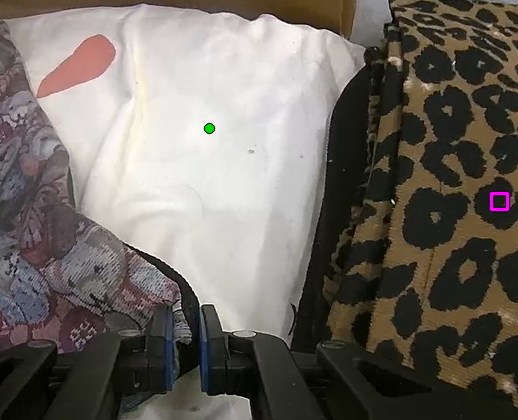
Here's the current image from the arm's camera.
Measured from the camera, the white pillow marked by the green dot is 0.25 meters away.
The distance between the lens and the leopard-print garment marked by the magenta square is 0.14 meters.
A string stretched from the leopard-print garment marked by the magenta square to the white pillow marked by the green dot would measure 0.17 meters.
